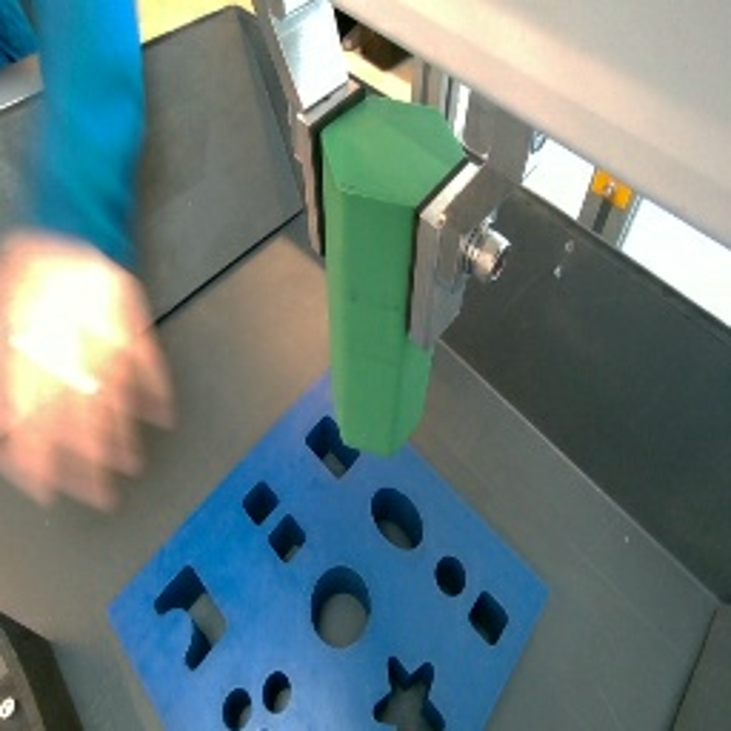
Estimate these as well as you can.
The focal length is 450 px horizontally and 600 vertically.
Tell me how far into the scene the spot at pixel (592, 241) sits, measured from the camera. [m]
About 0.348 m from the camera.

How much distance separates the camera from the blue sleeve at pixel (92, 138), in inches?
About 16.4 in.

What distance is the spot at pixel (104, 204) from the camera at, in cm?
Its depth is about 43.0 cm.

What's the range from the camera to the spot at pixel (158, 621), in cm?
Around 31.0 cm.

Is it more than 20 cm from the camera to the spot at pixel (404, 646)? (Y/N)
Y

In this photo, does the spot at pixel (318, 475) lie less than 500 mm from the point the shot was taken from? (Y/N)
Y

